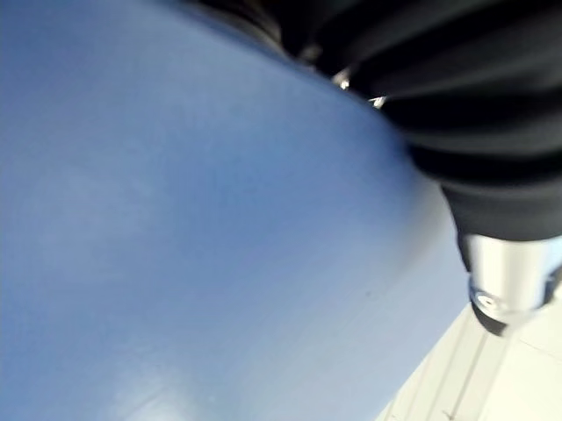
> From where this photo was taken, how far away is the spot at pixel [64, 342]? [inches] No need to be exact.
2in
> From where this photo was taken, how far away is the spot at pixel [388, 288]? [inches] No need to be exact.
4in
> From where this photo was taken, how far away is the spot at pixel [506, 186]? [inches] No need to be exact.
2in
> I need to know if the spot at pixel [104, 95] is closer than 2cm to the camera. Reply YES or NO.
NO
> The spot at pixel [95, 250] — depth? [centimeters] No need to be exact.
4cm
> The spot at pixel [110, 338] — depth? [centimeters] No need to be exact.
6cm
